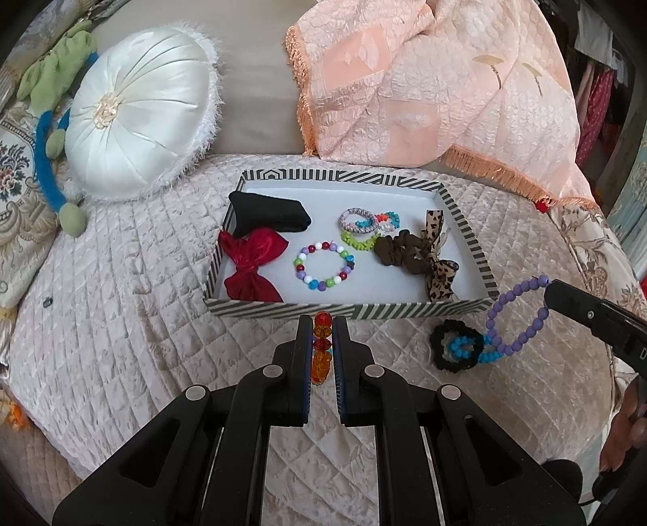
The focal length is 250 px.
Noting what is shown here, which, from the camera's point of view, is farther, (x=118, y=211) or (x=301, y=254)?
(x=118, y=211)

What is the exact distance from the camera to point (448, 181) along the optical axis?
460 millimetres

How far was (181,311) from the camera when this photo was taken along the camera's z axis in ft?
0.807

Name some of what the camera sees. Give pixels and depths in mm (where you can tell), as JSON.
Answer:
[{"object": "red bow", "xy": [252, 263], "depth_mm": 266}, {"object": "brown scrunchie", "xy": [398, 251], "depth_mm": 294}, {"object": "blue bead bracelet", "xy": [459, 350]}, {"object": "white round pillow", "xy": [139, 121], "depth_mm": 283}, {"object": "black pouch", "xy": [269, 215], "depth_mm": 293}, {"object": "peach blanket", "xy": [437, 89], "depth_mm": 347}]

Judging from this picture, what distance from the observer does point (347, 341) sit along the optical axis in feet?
0.327

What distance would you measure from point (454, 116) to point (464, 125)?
2.6cm

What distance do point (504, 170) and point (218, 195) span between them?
60.8 cm

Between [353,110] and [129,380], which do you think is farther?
[353,110]

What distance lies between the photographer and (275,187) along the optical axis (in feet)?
1.243

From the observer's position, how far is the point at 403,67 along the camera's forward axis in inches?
13.41

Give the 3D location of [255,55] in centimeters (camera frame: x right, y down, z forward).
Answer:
(-12.6, -41.0, 34.6)

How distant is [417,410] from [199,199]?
0.411 m

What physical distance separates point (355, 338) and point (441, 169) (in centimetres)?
42.3

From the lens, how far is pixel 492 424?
0.156 feet

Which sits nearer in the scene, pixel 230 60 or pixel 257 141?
pixel 230 60

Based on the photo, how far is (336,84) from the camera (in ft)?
1.144

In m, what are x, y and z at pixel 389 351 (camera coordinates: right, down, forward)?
(0.070, 0.087, 0.234)

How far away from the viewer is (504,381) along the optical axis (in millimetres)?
206
